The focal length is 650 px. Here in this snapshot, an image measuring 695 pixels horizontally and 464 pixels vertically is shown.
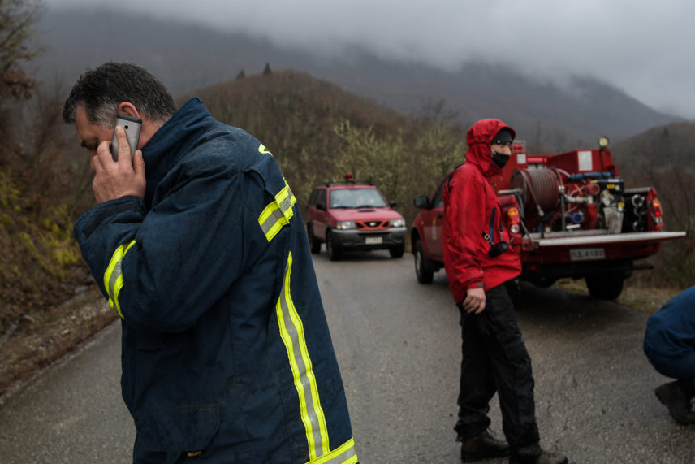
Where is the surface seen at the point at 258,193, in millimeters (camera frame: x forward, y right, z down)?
(1599, -221, -95)

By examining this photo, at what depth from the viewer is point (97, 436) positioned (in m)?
4.78

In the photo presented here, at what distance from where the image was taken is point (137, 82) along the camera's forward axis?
1.77m

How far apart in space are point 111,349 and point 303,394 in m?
6.51

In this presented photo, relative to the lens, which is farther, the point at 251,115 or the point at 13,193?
the point at 251,115

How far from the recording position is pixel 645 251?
787 cm

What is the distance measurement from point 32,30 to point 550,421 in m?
17.5

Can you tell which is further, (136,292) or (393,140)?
(393,140)

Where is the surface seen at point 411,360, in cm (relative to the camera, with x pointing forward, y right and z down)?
(651, 63, 128)

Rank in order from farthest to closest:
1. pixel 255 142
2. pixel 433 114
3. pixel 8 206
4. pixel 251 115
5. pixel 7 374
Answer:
pixel 251 115 → pixel 433 114 → pixel 8 206 → pixel 7 374 → pixel 255 142

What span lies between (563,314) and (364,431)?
4.49m

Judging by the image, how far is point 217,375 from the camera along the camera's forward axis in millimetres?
1581

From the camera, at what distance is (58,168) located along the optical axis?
18.0 meters

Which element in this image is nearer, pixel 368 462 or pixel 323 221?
pixel 368 462

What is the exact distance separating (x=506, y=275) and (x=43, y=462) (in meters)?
3.28

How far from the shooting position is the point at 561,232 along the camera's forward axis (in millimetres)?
8035

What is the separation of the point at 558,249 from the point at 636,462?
3.92 m

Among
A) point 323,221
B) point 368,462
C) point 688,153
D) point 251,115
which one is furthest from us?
point 251,115

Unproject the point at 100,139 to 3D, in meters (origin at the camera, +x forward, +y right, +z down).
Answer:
(1.75, -0.68, -0.25)

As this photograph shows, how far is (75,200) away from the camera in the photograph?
18860 millimetres

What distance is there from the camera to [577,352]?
6.44 m

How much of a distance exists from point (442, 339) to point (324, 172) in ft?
108

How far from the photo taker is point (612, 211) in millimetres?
8150
